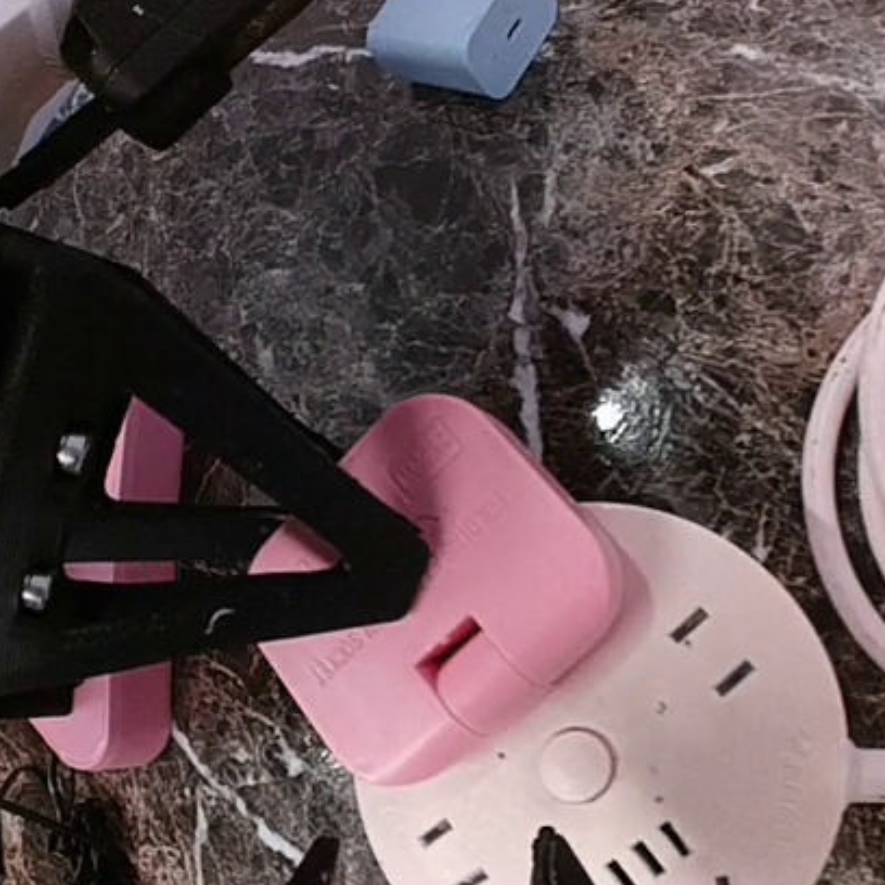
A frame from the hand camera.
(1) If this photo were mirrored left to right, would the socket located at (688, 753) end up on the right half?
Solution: no
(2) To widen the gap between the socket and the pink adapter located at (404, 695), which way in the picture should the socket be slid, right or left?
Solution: right
